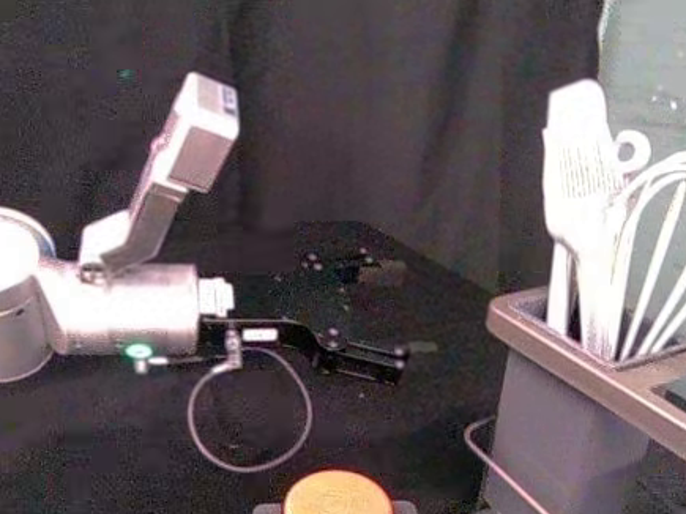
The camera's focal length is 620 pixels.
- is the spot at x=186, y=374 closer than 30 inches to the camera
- Yes.
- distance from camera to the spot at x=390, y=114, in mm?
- 851 millimeters.
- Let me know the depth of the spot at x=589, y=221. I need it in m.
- 0.271 meters.
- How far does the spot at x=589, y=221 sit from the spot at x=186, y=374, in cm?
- 34.2 centimeters.
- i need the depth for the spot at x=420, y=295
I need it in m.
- 0.663 meters.
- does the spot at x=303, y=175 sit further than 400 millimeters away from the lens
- Yes.
